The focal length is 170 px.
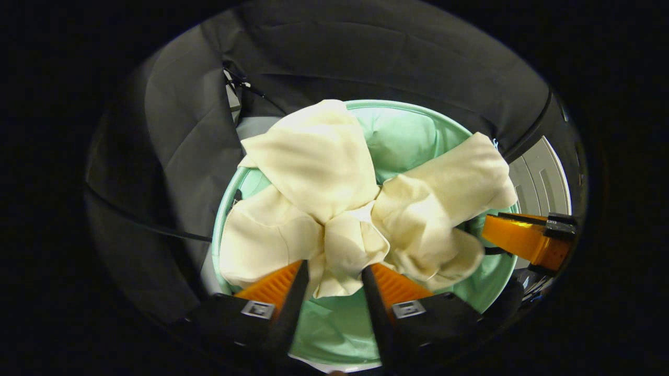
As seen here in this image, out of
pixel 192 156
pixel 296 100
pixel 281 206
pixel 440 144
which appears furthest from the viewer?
pixel 296 100

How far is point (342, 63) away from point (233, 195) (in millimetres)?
686

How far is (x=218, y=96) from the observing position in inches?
16.84

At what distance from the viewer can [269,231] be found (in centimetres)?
13.8

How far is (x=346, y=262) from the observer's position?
0.131 meters

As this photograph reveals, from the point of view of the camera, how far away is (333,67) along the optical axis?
1.676 ft

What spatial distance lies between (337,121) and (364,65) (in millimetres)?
609

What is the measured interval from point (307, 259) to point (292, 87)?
77.9 centimetres

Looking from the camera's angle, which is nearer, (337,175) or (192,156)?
(337,175)

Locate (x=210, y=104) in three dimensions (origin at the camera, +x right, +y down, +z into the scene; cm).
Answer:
(-45.7, -36.0, 41.2)

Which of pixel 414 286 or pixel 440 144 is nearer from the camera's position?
pixel 414 286

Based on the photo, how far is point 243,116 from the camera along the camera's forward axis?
752 millimetres

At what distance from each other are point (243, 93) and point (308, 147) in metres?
0.774

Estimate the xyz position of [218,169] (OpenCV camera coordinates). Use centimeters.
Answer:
(-43.6, -8.6, 52.0)

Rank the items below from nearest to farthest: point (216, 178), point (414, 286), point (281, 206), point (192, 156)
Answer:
1. point (414, 286)
2. point (281, 206)
3. point (192, 156)
4. point (216, 178)

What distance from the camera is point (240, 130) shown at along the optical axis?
72.0 centimetres

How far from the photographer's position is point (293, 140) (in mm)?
150

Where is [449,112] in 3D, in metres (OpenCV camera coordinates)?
(0.594, -0.451, 0.613)

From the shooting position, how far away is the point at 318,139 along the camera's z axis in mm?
151

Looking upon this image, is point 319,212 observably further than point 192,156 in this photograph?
No

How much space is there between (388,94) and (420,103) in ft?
0.584

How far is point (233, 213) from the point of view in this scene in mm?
128

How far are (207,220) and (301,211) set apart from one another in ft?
1.810
